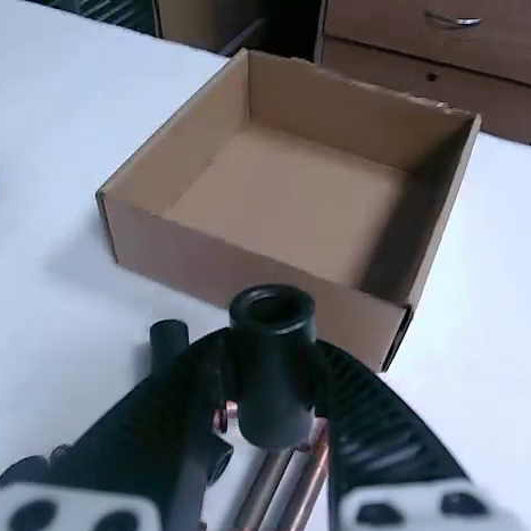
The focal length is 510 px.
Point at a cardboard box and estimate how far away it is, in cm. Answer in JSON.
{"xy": [235, 267], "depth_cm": 24.3}
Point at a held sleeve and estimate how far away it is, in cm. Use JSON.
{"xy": [271, 398], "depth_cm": 12.7}
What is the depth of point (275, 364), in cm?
12.2
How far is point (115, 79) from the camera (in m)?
0.396
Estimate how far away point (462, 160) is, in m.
0.273
